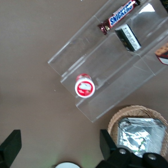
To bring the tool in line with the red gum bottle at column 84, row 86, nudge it right.
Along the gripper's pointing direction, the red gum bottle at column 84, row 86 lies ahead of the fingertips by 8.8 inches.
